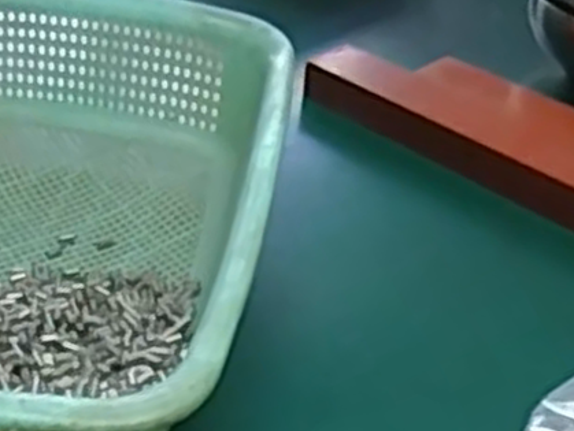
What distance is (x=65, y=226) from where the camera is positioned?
0.495 meters

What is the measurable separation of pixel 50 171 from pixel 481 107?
272 mm

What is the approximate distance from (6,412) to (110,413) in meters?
0.031

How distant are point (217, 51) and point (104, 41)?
6.5 cm

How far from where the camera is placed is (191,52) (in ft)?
1.747

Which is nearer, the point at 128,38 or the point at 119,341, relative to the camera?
the point at 119,341

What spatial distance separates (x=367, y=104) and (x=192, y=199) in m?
0.170

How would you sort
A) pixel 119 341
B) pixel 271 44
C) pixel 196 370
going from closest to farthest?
pixel 196 370 → pixel 119 341 → pixel 271 44

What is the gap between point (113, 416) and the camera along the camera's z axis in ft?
0.982

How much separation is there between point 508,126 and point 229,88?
0.184m

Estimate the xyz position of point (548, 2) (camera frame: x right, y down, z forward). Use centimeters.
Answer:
(17.2, -14.3, 67.8)

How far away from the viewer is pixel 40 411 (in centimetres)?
29.5

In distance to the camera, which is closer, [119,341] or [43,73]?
[119,341]

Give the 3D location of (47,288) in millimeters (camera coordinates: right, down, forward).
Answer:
(-108, 34, 441)

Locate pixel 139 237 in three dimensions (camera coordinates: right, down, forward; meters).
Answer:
(-0.074, 0.011, 0.494)

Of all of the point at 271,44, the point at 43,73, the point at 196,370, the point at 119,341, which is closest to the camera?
the point at 196,370

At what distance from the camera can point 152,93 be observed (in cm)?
55.0

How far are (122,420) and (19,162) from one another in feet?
0.866

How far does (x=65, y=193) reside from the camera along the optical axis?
51.5 cm

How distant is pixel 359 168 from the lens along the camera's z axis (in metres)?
0.606

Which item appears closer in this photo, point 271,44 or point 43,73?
point 271,44

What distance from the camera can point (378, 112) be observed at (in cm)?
62.9

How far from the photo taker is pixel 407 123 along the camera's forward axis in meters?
0.621
